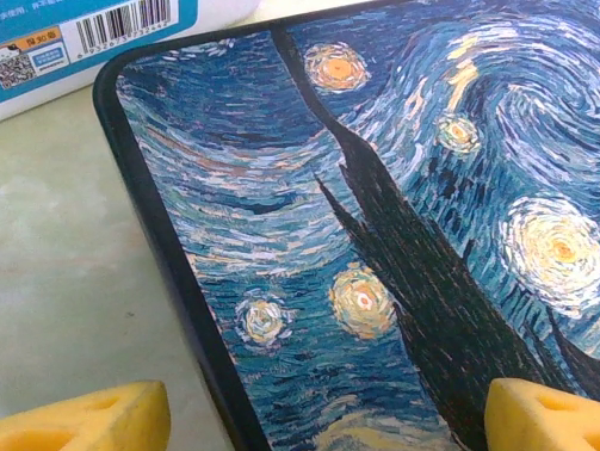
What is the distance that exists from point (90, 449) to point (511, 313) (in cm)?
8.5

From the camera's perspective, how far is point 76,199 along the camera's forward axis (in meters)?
0.185

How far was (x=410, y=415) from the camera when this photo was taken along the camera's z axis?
89 mm

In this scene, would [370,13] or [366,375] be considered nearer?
[366,375]

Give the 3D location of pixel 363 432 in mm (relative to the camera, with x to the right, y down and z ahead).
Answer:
(12, 38, 86)

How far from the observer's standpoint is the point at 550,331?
0.102 m

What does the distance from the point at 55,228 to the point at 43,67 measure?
0.195 feet

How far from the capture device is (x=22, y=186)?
18.3 cm

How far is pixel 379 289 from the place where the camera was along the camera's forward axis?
0.324 ft

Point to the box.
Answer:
(57, 17)

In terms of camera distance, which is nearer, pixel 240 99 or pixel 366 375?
pixel 366 375

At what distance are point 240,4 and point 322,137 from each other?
0.452 ft

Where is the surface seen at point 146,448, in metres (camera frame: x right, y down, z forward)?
(-0.028, 0.040, 0.085)

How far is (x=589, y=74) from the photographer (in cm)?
14.1

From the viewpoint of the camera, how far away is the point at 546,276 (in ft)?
0.352

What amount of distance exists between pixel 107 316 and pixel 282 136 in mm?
102

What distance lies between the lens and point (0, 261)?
0.170 m
